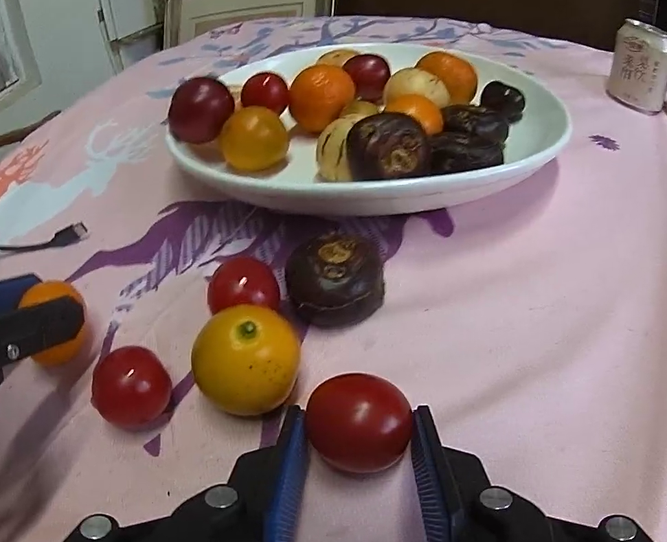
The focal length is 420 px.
camera to point column 422, row 389 distance pls
Answer in a sentence.
Measured from the camera, point column 422, row 389 is 14.2 centimeters away.

Find the distance between point column 422, row 389 and point column 591, row 99. Answer in a sentence.
Measured in 3D, the distance from point column 422, row 389 to point column 591, row 99 is 36.3 centimeters.

So how far away from us is point column 488, row 255 in this picture? Tell me briefly.
The depth at point column 488, row 255 is 18.7 centimeters.

Pick the farther one: point column 200, row 460 or point column 89, row 264. Answer in a sentence.
Comparing how far point column 200, row 460 and point column 89, row 264 are from the camera, the farther is point column 89, row 264.

How far away from the viewer does point column 227, row 316 sit? Answer in a sentence.
From the viewpoint of this photo, point column 227, row 316 is 12.9 centimeters away.

For point column 402, row 298 and point column 591, row 99, which is farther from the camera? Answer in a sentence.
Comparing how far point column 402, row 298 and point column 591, row 99 are from the camera, the farther is point column 591, row 99.

